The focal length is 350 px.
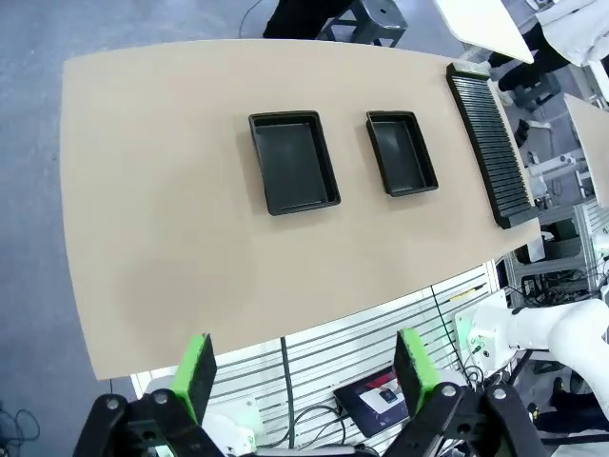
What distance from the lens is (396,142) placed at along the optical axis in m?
0.732

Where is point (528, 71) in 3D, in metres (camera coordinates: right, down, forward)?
(1.737, -1.246, 2.043)

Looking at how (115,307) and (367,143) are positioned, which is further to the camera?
(367,143)

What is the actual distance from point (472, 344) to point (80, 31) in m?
2.172

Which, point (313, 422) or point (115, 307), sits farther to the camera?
point (313, 422)

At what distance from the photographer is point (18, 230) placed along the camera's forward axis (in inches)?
42.75

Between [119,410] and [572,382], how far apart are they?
11.387ft

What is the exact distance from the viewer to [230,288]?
1.814 feet

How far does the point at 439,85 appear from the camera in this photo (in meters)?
0.832

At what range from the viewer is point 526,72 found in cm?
206.6

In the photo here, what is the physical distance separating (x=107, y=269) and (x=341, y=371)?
0.544 meters

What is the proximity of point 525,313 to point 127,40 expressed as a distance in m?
1.988

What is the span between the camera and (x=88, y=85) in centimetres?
50.7

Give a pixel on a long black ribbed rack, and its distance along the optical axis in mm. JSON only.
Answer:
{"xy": [487, 143], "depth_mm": 833}

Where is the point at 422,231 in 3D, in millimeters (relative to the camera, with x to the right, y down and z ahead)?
(258, -1, 719)

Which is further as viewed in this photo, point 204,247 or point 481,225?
point 481,225

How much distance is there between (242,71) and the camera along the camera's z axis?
62.4 centimetres

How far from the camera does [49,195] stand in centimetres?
116.2
